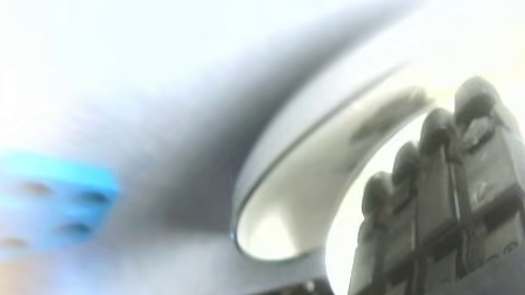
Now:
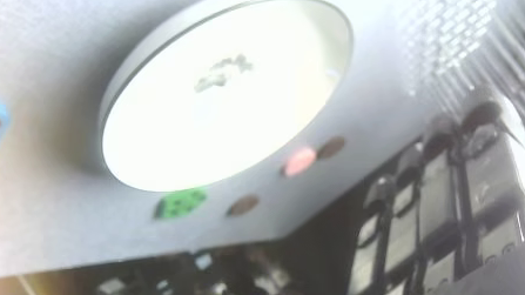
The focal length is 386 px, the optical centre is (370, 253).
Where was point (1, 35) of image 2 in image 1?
[111, 94]
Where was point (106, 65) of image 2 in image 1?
[244, 123]
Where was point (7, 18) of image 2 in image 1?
[120, 70]
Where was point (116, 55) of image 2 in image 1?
[259, 111]
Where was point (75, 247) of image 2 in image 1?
out of view
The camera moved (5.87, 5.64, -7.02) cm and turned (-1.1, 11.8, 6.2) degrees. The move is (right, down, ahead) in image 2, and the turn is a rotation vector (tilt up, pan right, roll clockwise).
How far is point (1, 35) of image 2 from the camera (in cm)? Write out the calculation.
Match in image 1: (111, 94)
Lens distortion: too large to triangulate
Estimated depth ≈ 16.7 cm
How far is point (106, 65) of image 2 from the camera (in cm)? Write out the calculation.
Match in image 1: (244, 123)
Lens distortion: small
Corrected for the turn = (244, 123) rotated by (1.1, -11.8, -6.2) degrees = (131, 122)
Parallax in y = 122 - 65 = 57 px
Pixels from centre = 122 - 253 = -131 px
Depth = (focal length * move down - pixels from centre * move ahead) / parallax = (386 * 5.64 - (-131) * (-7.02)) / 57 = (2177.04 - 919.62) / 57 = 1257.42 / 57 = 22.1 cm
